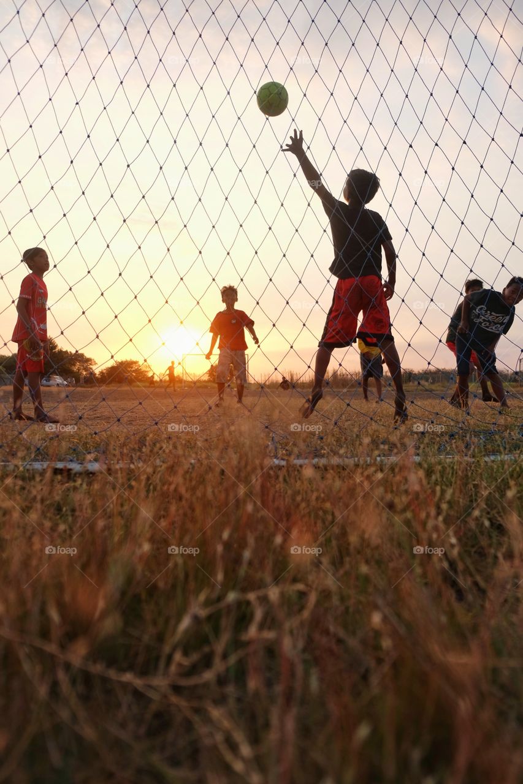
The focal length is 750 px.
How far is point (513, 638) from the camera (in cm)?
224.7
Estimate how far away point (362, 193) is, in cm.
478.2
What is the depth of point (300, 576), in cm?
242.3
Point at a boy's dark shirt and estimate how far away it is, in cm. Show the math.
Pixel: (355, 240)
Endpoints: (348, 204), (363, 276)
Size in the image = sqrt((363 - 348)^2 + (276 - 204)^2) = 74 px
Actual size: about 46.6 cm
Distance from the camera = focal length * actual size / size in the image = 750 * 46.6 / 74 = 472.3 cm
